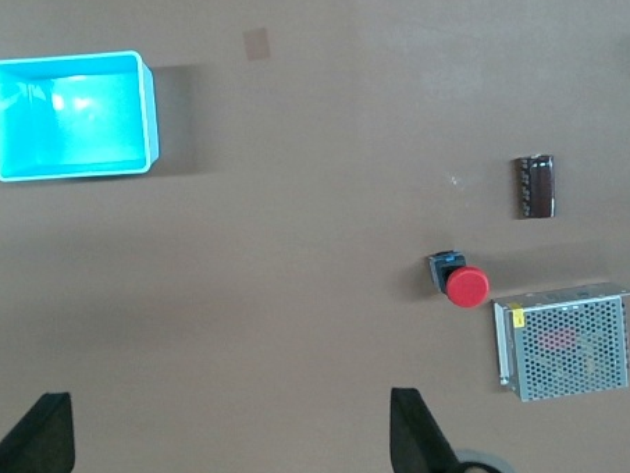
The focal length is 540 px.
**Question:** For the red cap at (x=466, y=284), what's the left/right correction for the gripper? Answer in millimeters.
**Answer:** 190 millimeters to the right or so.

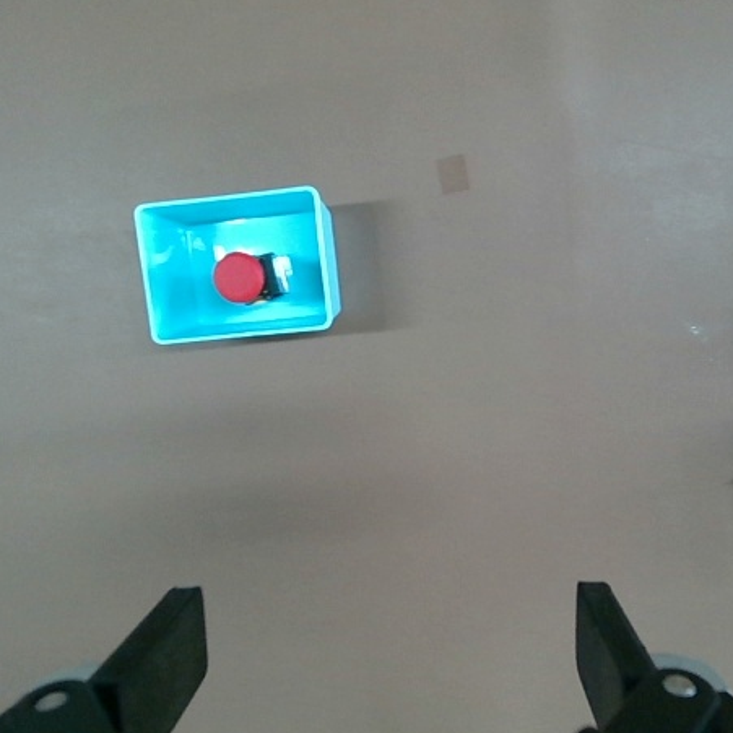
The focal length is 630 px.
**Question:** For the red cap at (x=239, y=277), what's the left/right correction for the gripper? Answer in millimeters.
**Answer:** 136 millimeters to the left or so.

